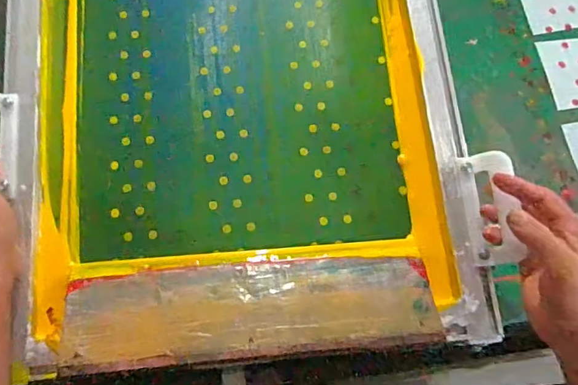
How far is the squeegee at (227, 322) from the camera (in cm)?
50.0
